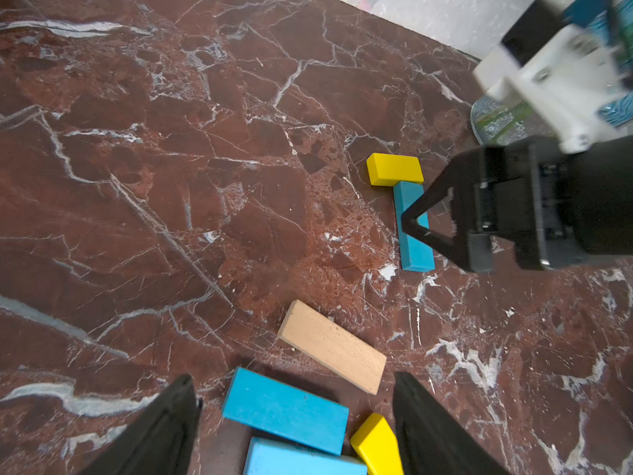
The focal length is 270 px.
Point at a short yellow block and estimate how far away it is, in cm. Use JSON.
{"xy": [391, 169], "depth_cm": 29.0}
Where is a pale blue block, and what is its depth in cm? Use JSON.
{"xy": [272, 457], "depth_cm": 17.8}
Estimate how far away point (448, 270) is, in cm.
28.9
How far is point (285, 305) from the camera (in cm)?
22.7
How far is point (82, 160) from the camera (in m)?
0.214
